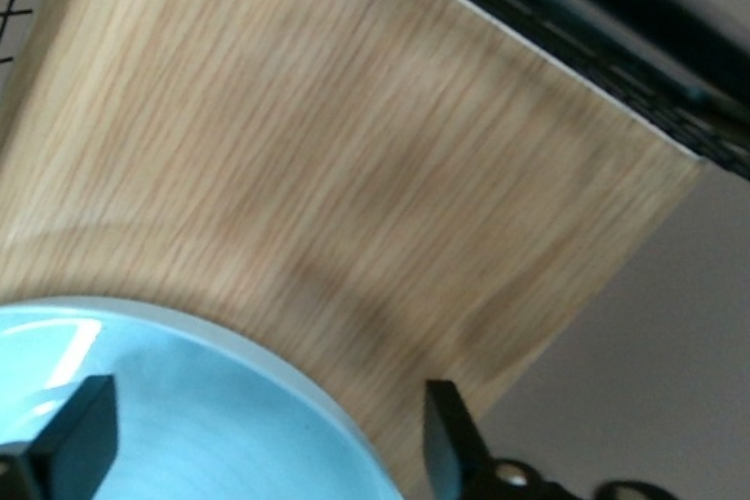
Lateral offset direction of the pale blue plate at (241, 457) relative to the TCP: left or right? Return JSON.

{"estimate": "left"}

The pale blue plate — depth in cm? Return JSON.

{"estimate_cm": 17}

